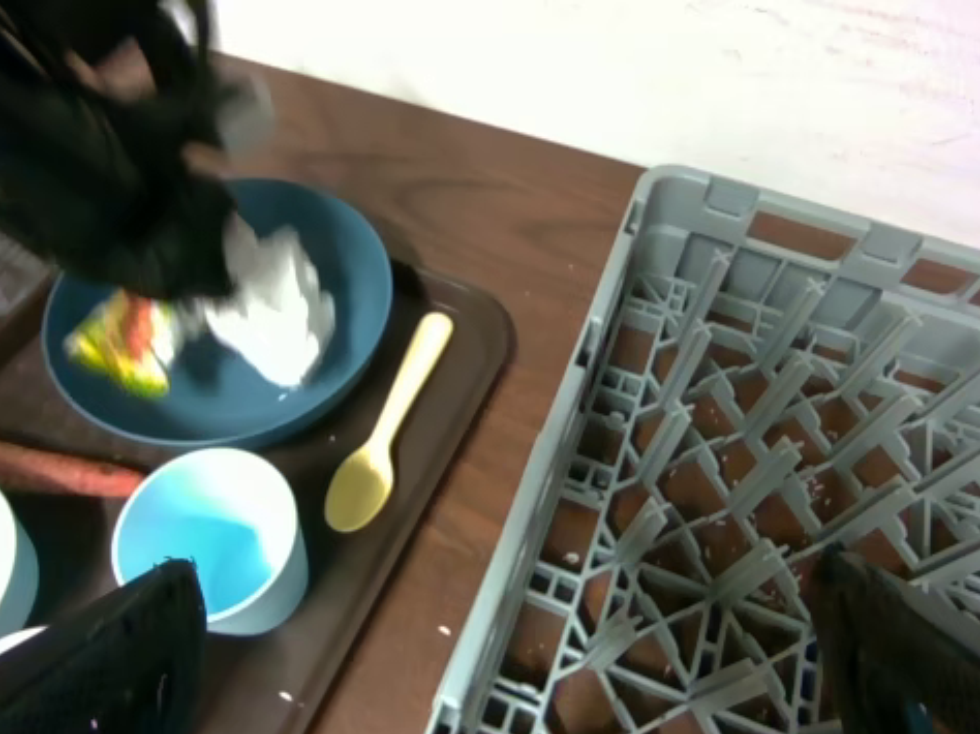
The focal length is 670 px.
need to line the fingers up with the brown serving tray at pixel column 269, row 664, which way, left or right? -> Left.
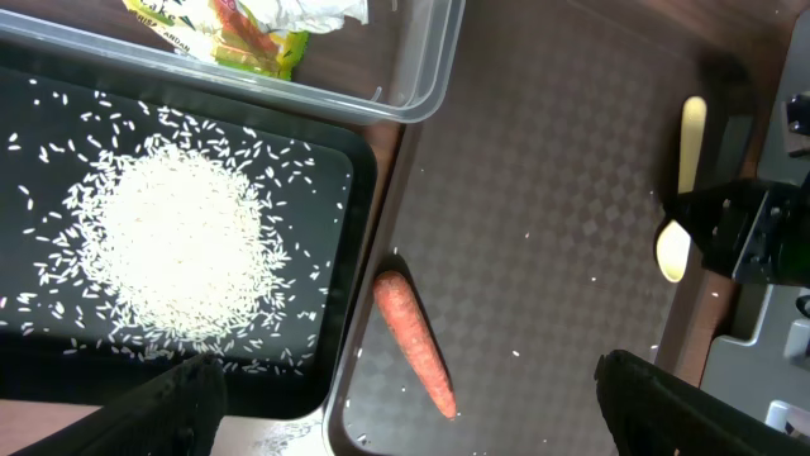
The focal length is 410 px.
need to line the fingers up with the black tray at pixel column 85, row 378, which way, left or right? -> Left.
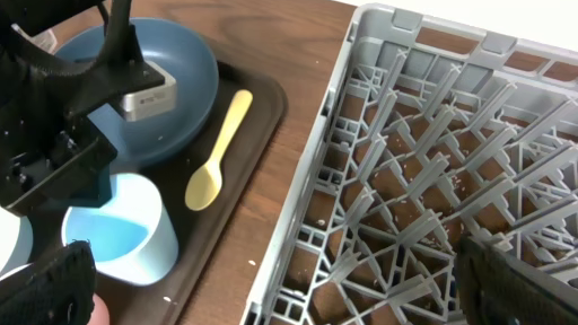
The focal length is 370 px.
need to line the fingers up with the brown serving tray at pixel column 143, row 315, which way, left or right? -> Left.
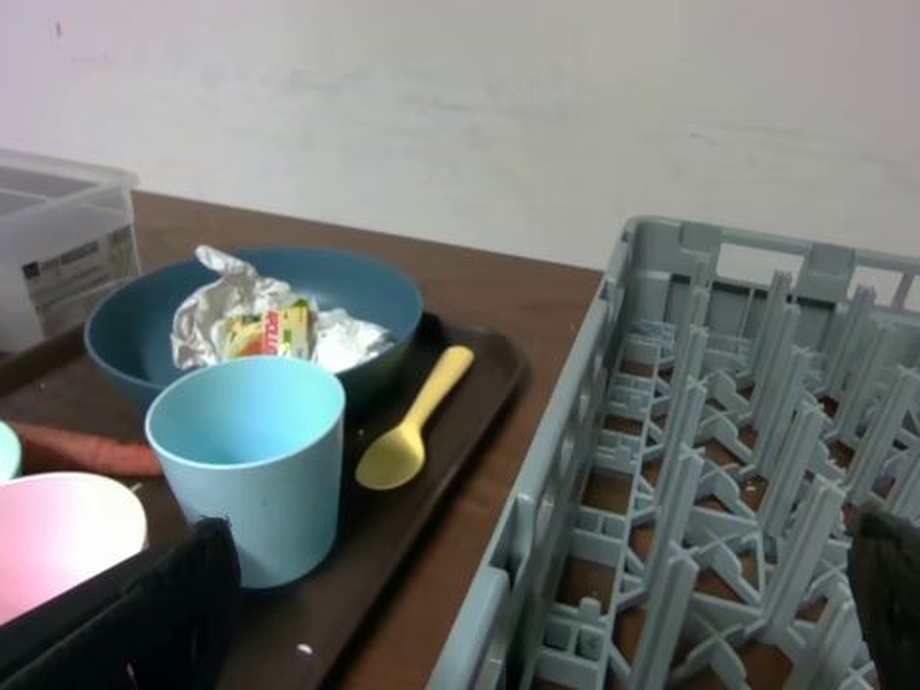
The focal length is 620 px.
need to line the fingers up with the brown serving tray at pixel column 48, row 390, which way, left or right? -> Left.
